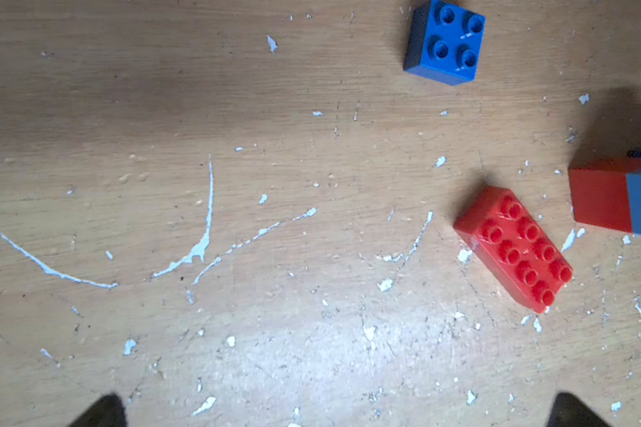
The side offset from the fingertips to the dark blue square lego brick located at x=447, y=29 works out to 0.06 m right.
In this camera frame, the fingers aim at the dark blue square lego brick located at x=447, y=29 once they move up.
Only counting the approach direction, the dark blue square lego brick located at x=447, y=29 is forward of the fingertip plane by 0.16 m.
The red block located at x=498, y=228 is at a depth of 0.23 m.
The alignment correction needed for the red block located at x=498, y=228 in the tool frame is 0.10 m right and 0.04 m down.
